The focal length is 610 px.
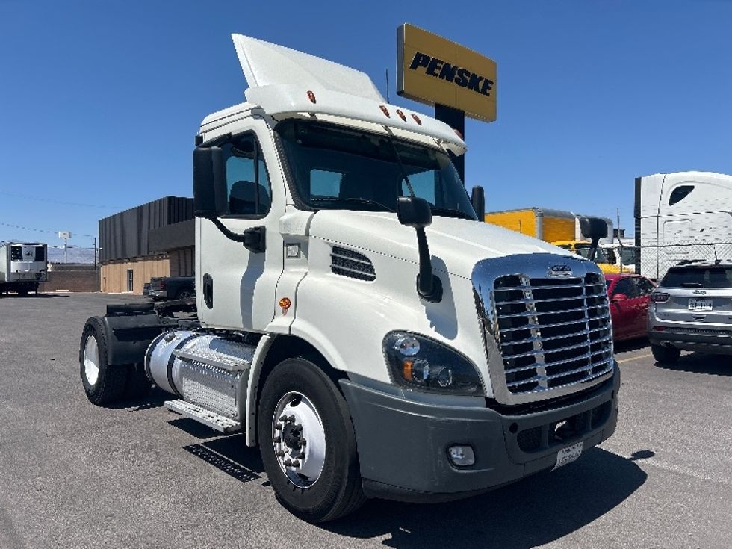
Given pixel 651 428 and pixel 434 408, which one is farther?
pixel 651 428

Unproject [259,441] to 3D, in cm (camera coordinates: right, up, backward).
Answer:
(-74, -116, -429)

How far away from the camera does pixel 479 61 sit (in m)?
19.9

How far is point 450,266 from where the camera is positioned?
3.57m

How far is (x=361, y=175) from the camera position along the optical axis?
15.1 ft

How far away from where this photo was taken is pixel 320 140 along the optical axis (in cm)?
457

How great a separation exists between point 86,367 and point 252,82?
15.1ft

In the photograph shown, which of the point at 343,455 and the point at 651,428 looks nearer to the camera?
the point at 343,455

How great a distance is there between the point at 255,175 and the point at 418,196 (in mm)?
1257

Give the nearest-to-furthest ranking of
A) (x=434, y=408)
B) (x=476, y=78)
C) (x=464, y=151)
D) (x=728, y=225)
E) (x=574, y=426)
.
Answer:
1. (x=434, y=408)
2. (x=574, y=426)
3. (x=464, y=151)
4. (x=728, y=225)
5. (x=476, y=78)

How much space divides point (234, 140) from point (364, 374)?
8.03 ft

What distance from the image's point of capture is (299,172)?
442 cm

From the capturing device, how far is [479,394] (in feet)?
11.1

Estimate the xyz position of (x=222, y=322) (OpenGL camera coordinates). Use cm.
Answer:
(-119, -40, -511)

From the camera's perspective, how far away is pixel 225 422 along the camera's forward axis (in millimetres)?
4652

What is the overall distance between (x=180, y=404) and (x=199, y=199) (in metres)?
1.99

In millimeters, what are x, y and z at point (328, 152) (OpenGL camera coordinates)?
(-280, 910, -4559)

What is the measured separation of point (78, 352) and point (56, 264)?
6894cm

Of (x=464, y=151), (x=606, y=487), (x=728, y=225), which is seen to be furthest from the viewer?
(x=728, y=225)

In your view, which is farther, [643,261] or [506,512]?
[643,261]

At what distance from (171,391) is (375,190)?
296 centimetres

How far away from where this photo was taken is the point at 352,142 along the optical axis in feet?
15.4

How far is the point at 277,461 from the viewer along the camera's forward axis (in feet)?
13.4
